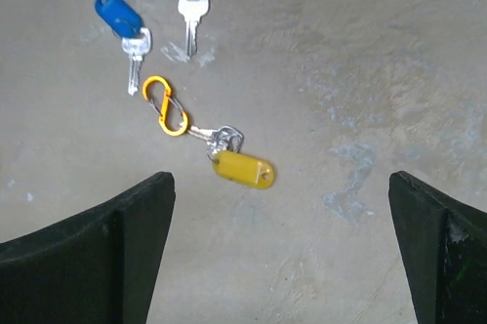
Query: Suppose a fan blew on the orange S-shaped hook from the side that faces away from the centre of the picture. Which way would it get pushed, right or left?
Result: right
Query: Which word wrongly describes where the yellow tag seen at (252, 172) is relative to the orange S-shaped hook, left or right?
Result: left
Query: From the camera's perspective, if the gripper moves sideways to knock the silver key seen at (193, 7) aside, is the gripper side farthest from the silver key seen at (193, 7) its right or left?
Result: right
